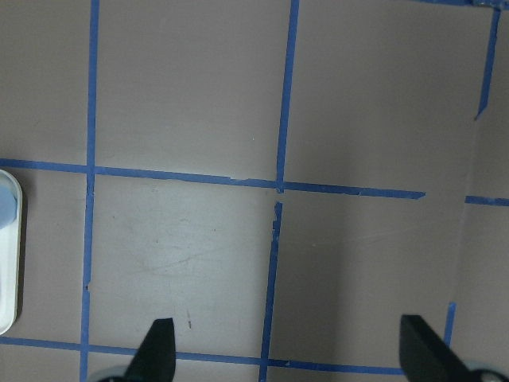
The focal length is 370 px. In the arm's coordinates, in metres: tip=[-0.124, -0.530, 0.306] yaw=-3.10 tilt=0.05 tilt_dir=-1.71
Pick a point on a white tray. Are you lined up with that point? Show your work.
White tray: at (11, 232)
Going straight down, the gripper lands at: (266, 220)
Error right in the image: about -0.323 m
Error up in the image: about -0.007 m
Image right, in the arm's axes = (cos(yaw), sin(yaw)) = (cos(-3.10), sin(-3.10)) = (-0.999, -0.042)
Image up, in the arm's axes = (-sin(yaw), cos(yaw)) = (0.042, -0.999)
Move = error right * image right + error up * image up = -0.323 * (-0.999, -0.042) + (-0.007) * (0.042, -0.999) = (0.322, 0.021) m
Goal = tip + move = (-0.124, -0.530) + (0.322, 0.021) = (0.198, -0.509) m
Length of the move = sqrt(0.322^2 + 0.021^2) = 0.323 m
Lined up (within 0.02 m)? 0.323 >= 0.02, so no
